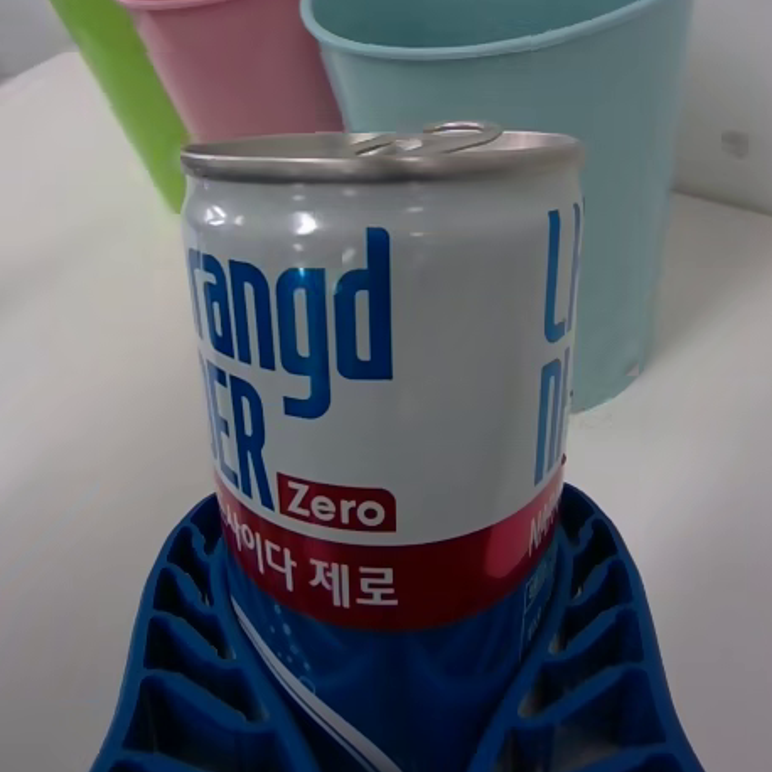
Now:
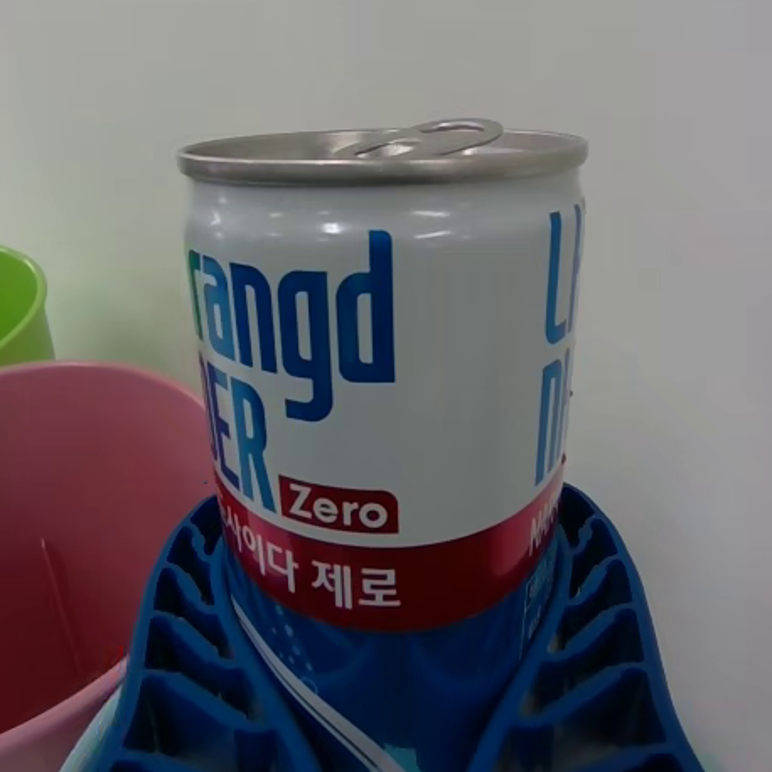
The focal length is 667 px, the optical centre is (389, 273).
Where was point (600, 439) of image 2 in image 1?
out of view
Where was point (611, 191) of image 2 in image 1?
out of view
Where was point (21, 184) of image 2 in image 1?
out of view
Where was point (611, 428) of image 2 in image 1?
out of view
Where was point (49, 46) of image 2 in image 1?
out of view
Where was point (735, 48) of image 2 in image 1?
out of view
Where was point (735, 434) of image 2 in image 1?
out of view
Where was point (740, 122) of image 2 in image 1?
out of view
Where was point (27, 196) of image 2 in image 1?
out of view
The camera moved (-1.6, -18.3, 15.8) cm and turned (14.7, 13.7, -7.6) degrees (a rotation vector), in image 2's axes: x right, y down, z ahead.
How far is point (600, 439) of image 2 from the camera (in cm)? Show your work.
Same point in image 1: out of view, so can't triangulate
Depth ≈ 28.8 cm
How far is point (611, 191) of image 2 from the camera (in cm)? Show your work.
Same point in image 1: out of view, so can't triangulate
Depth ≈ 25.7 cm
